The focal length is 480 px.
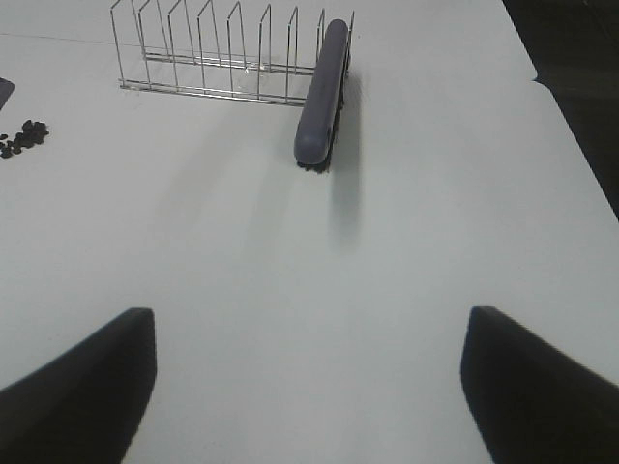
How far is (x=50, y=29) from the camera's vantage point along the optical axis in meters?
0.744

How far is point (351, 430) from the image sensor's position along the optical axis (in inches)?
13.88

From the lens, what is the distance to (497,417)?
10.3 centimetres

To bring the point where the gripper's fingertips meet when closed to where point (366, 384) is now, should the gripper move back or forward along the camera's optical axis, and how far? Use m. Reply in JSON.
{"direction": "forward", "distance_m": 0.257}

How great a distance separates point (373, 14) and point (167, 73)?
1.243 feet

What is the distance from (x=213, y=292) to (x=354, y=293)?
126 millimetres

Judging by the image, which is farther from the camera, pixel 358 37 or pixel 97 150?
pixel 358 37

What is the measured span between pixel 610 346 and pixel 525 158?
0.250 metres

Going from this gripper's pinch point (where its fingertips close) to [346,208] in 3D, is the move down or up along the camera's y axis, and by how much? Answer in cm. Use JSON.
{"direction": "up", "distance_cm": 3.9}

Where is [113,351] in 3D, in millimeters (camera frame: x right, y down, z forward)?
(-38, 27, 95)

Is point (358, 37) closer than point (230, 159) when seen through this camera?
No

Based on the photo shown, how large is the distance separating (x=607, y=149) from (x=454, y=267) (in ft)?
6.224

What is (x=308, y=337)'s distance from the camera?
0.402 meters

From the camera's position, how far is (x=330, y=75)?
0.528m

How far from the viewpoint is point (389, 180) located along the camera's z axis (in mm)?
545

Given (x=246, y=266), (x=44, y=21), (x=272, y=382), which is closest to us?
(x=272, y=382)

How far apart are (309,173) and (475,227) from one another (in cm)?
18.7

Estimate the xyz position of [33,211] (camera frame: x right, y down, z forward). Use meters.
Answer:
(-0.274, -0.004, 0.485)

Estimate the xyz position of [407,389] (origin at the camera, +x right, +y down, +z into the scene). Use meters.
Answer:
(0.076, 0.134, 0.376)

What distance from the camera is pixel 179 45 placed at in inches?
28.79

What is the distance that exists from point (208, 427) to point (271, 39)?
0.594 metres

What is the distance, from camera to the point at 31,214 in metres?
0.483

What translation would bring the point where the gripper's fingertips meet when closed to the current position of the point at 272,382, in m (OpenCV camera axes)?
(-0.029, 0.097, 0.254)

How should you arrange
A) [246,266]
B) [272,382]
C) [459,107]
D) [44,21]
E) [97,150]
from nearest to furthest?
[272,382], [246,266], [97,150], [459,107], [44,21]

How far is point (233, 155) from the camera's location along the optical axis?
1.849 feet

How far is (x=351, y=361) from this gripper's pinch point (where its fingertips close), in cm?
28.5

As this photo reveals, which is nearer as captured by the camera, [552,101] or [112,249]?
[112,249]
